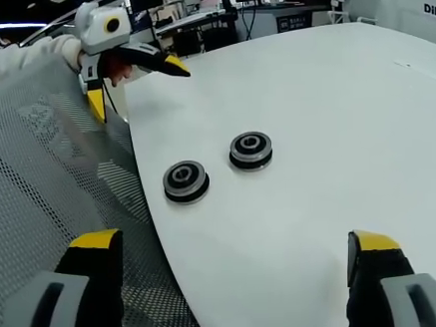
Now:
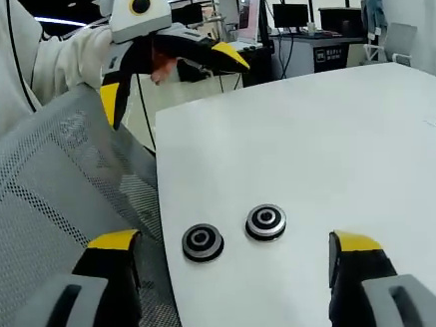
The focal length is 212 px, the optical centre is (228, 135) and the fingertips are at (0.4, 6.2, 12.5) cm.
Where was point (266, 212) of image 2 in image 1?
[250, 138]
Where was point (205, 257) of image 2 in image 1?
[190, 195]
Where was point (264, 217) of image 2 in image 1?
[248, 143]
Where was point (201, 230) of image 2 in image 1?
[182, 167]
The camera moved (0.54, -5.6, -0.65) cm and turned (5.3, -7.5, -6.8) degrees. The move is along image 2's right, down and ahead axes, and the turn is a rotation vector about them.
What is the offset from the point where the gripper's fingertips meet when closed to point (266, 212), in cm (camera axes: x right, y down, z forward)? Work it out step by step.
Same point in image 1: (250, 138)
Lens distortion: too large to triangulate
Estimated depth ≈ 21.6 cm
Right of the camera ≈ 4.1 cm
Down from the camera ≈ 8.4 cm
From the fingertips = (right, down, depth) - fingertips = (4.1, 8.4, 21.6) - (0.4, 6.2, 12.5) = (3.7, 2.2, 9.1) cm
If I closed now, would that point be between the fingertips? no
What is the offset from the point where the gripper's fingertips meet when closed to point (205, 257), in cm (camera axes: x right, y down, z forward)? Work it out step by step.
Same point in image 1: (190, 195)
Lens distortion: too large to triangulate
Estimated depth ≈ 18.6 cm
Right of the camera ≈ -2.3 cm
Down from the camera ≈ 12.2 cm
From the fingertips = (right, down, depth) - fingertips = (-2.3, 12.2, 18.6) - (0.4, 6.2, 12.5) = (-2.7, 6.0, 6.1) cm
If I closed now, would that point be between the fingertips? no
